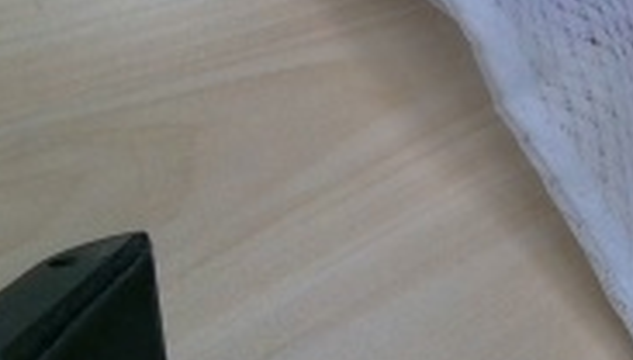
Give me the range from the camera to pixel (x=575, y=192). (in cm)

17.8 cm.

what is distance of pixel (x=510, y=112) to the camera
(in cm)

18.4 cm.

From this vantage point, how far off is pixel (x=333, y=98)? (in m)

0.208 m.

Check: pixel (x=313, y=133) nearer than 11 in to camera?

Yes.

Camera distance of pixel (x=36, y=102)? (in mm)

197 mm.

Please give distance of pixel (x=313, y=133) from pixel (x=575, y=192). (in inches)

2.7 in.

